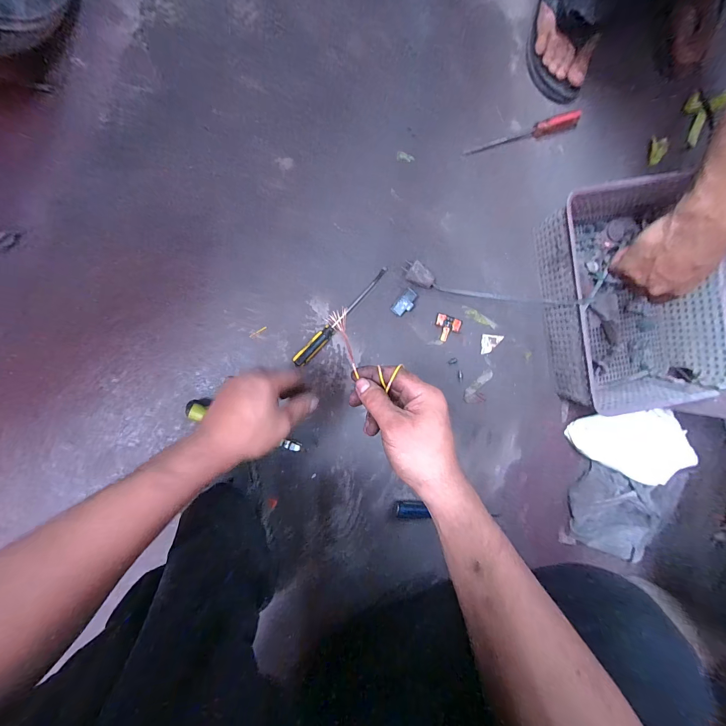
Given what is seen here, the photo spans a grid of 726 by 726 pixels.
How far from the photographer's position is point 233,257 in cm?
49.1

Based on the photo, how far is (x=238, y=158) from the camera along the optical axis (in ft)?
1.582

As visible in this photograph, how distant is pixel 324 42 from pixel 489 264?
1.411 feet

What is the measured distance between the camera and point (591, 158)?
1.919 ft

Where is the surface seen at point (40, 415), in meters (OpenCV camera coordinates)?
(-0.472, 0.076, 0.463)

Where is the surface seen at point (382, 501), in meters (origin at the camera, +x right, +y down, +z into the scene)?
(0.033, 0.234, 0.535)

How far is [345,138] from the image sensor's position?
50.6cm

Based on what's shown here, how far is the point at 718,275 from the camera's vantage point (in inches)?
20.10

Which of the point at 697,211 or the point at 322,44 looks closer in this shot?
the point at 697,211

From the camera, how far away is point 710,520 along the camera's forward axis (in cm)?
66.5

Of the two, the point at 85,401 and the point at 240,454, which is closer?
the point at 240,454

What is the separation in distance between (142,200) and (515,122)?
0.619 meters

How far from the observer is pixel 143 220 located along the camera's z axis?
1.532 feet

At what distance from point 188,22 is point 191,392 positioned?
0.549 metres

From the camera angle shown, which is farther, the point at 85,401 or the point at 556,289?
the point at 556,289

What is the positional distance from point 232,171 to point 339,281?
22.7 cm

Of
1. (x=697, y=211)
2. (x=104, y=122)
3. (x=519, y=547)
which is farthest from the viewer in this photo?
(x=519, y=547)

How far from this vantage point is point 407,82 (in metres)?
0.515

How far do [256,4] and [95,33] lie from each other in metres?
0.229

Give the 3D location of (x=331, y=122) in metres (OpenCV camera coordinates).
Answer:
(-0.050, -0.380, 0.501)

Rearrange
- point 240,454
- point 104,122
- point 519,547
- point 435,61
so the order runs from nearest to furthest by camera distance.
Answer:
point 240,454 → point 104,122 → point 435,61 → point 519,547

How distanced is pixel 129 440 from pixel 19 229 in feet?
1.098

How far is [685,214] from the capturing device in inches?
13.14
